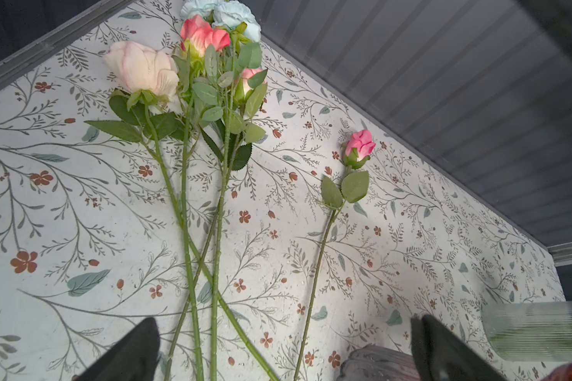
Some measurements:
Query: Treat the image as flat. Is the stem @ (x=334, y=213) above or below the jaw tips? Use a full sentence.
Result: In the image, the stem @ (x=334, y=213) is above the jaw tips.
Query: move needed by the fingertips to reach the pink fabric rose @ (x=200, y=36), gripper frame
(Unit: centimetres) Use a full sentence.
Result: The TCP reaches the pink fabric rose @ (x=200, y=36) after a tool-frame translation of 11.5 centimeters left, 9.6 centimeters up and 34.7 centimeters forward.
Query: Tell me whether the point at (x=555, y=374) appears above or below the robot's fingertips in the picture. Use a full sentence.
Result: In the picture, the point at (x=555, y=374) is below the robot's fingertips.
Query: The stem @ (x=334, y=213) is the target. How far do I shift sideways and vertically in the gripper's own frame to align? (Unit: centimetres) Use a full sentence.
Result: In the tool frame, pointing the fingers straight at the stem @ (x=334, y=213) calls for a shift of 7.7 centimeters right and 13.2 centimeters down.
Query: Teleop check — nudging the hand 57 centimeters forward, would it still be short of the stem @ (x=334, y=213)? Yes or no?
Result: no
